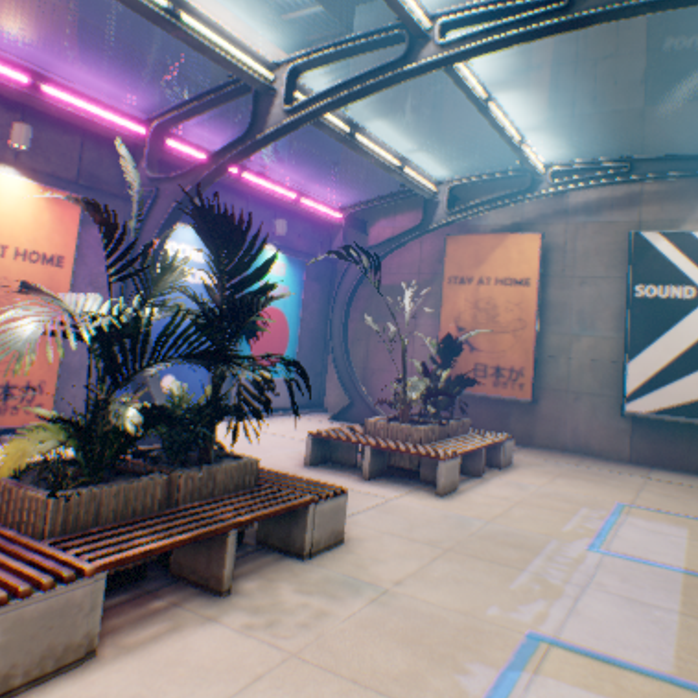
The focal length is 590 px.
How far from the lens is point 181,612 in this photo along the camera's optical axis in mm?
5013

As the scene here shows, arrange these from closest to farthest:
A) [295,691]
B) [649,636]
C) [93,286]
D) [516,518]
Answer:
1. [295,691]
2. [649,636]
3. [516,518]
4. [93,286]

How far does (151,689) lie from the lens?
398 cm

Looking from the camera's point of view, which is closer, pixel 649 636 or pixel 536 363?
pixel 649 636

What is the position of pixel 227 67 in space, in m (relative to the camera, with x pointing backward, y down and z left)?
(-8.83, -4.47, 1.92)

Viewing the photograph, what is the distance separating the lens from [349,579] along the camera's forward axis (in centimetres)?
598

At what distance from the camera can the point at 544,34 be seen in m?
7.40

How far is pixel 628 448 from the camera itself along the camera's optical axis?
580 inches

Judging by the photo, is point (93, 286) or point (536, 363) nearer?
point (93, 286)

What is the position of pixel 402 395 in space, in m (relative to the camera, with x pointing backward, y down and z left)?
(-11.23, 0.79, -1.01)

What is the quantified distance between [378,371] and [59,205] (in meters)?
10.4

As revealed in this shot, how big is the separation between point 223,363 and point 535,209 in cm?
1299

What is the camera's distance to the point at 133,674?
411 centimetres

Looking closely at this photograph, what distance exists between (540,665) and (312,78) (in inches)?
972

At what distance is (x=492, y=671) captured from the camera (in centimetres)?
455

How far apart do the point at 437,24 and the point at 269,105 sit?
10.4ft

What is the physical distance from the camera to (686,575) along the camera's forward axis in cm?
693

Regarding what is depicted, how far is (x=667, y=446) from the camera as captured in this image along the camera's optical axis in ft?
46.9

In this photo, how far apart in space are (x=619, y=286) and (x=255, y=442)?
981 cm

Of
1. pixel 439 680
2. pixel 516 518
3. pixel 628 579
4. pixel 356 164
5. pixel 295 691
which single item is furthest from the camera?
pixel 356 164

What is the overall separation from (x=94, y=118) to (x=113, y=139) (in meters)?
1.27

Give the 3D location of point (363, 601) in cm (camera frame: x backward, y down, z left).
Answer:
(-552, 218, -13)

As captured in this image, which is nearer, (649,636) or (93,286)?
(649,636)
